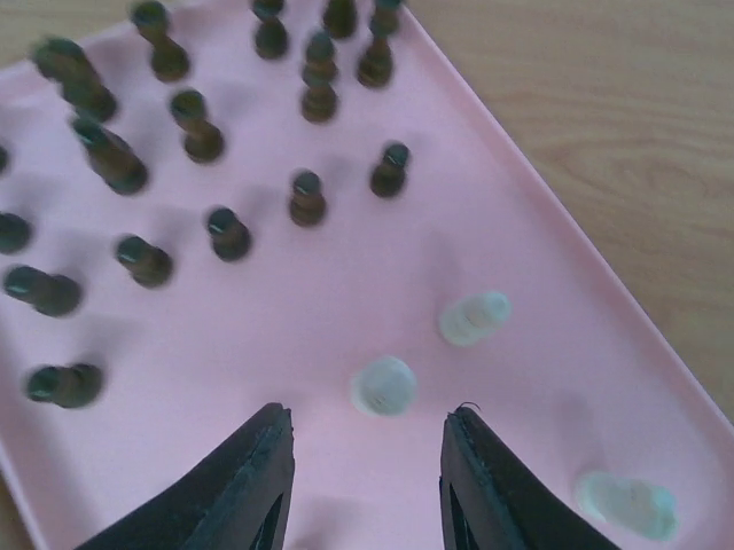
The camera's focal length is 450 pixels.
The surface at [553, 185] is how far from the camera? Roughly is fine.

The camera is separated from the surface at [553, 185] by 207 mm.

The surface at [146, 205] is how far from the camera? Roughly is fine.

The camera is separated from the surface at [146, 205] by 181 mm.

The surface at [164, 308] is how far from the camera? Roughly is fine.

The camera is separated from the surface at [164, 308] by 170 mm.

